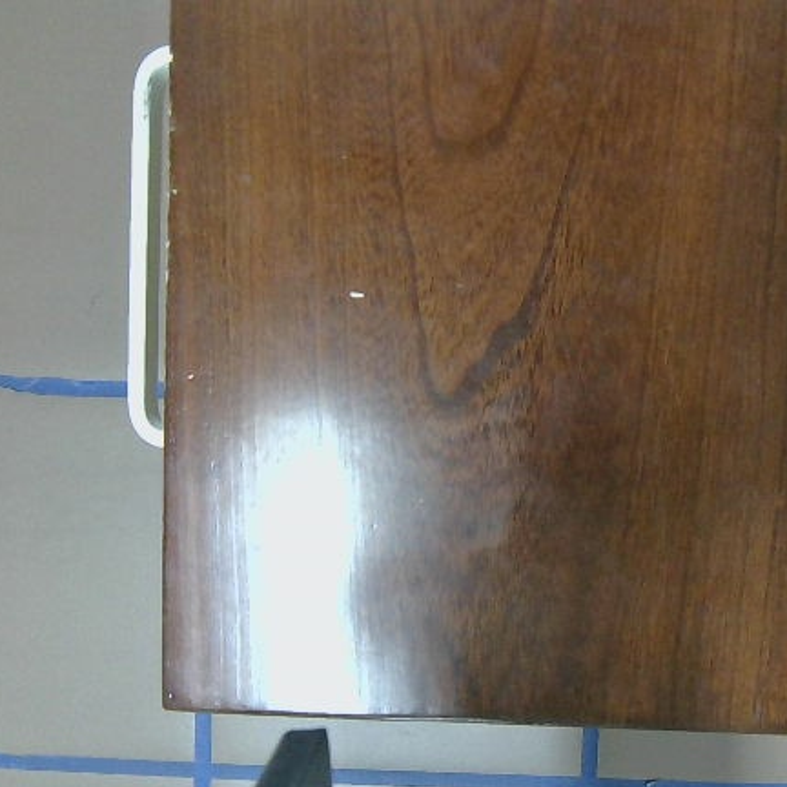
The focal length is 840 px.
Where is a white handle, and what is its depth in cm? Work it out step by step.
Position in the image: (150, 95)
Opposite edges: (144, 439), (151, 51)
Apparent size = sqrt((151 - 144)**2 + (439 - 51)**2) = 388 px
True size ~ 16.6 cm
Depth = focal length * true size / apparent size = 840 * 16.6 / 388 = 35.9 cm
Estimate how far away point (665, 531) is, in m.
0.302
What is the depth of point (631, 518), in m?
0.302
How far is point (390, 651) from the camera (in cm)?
30.5
